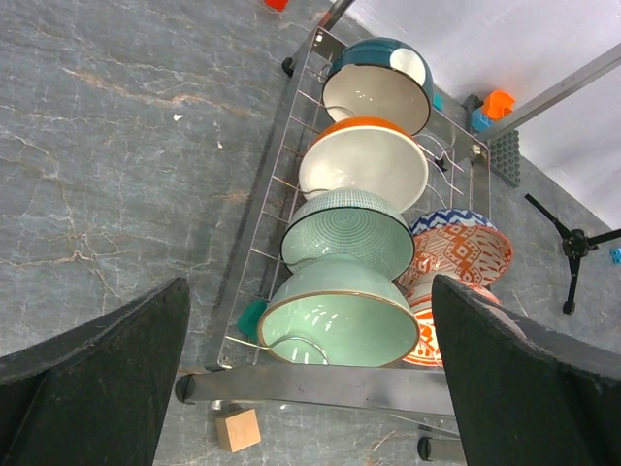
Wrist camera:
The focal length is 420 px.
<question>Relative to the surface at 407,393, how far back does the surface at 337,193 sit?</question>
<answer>0.138 m.</answer>
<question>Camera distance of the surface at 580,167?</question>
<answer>0.804 m.</answer>
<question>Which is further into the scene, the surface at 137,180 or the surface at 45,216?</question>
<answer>The surface at 137,180.</answer>
